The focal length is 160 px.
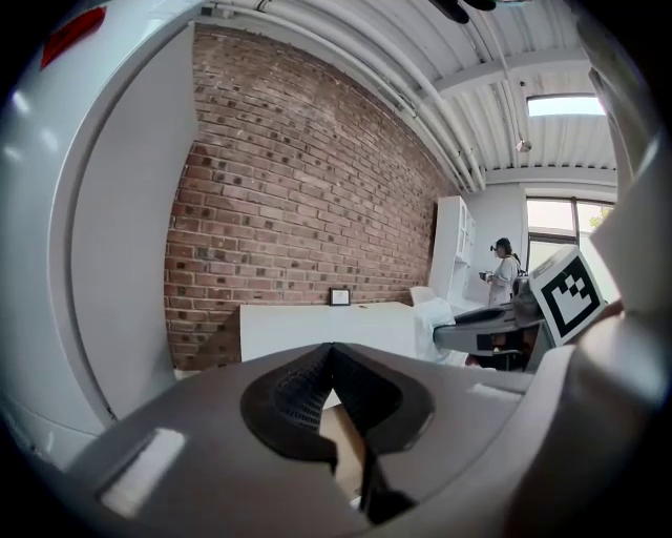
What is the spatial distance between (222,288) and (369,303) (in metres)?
1.01

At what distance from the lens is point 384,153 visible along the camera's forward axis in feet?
3.69

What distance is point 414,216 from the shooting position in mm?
1454

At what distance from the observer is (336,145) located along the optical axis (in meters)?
0.88

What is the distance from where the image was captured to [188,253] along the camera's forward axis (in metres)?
0.55

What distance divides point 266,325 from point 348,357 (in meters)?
0.59

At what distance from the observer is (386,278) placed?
1316 millimetres

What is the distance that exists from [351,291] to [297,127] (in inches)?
43.27

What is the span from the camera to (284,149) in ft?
2.33

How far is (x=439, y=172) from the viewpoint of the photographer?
1.79m

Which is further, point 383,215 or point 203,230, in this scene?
point 383,215

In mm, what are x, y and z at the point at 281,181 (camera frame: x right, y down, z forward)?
(-267, -456, 736)

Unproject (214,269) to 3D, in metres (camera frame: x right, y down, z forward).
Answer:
(-0.545, 0.001, 0.628)

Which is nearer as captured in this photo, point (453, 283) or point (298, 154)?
point (298, 154)

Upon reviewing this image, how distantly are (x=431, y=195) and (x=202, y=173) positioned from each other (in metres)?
2.14

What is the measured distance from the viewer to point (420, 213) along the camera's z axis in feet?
4.99

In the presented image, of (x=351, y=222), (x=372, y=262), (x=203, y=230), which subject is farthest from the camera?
(x=372, y=262)

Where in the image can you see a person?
[503,271]
